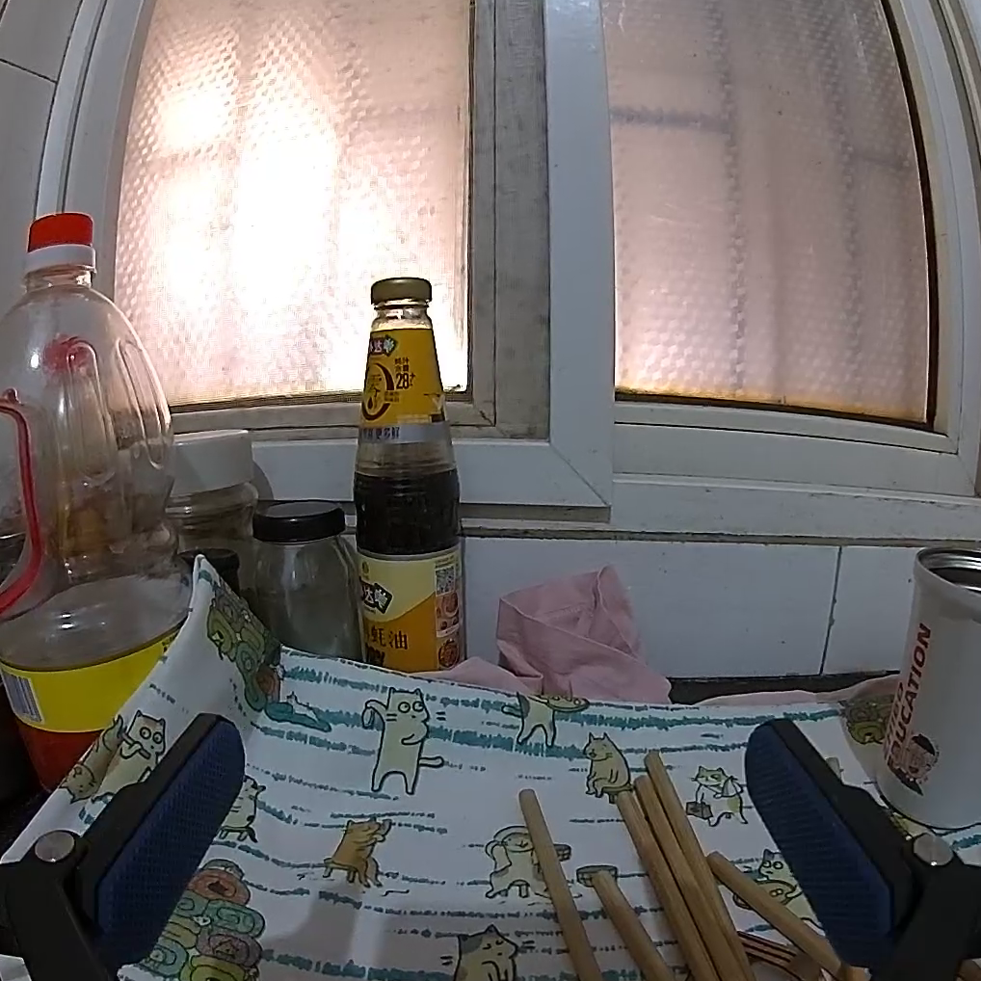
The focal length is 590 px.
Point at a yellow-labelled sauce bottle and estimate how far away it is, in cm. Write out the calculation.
Location: (405, 463)
Opposite edges: (354, 477), (455, 471)
Size in pixels = √((455 - 354)² + (477 - 471)²) = 101 px
True size ≈ 5.2 cm
Depth = focal length × true size / size in pixels = 590 × 5.2 / 101 = 30.4 cm
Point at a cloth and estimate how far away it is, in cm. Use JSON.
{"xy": [357, 976], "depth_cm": 15.2}
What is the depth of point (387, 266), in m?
0.353
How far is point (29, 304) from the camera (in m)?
0.163
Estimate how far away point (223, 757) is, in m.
0.094
